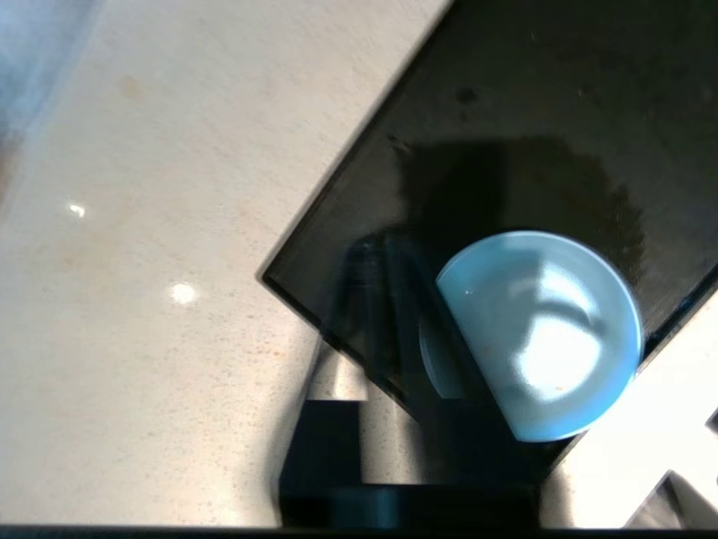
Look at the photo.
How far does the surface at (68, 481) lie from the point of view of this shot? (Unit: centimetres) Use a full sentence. The surface at (68, 481) is at a depth of 44.8 cm.
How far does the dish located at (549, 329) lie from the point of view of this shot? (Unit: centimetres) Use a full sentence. The dish located at (549, 329) is at a depth of 32.4 cm.
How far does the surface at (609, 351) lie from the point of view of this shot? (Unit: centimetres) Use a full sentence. The surface at (609, 351) is at a depth of 30.0 cm.
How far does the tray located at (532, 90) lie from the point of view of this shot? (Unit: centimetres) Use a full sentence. The tray located at (532, 90) is at a depth of 34.6 cm.
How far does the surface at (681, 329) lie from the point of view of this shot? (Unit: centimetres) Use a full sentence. The surface at (681, 329) is at a depth of 31.4 cm.
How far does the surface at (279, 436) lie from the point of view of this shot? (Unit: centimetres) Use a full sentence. The surface at (279, 436) is at a depth of 38.7 cm.
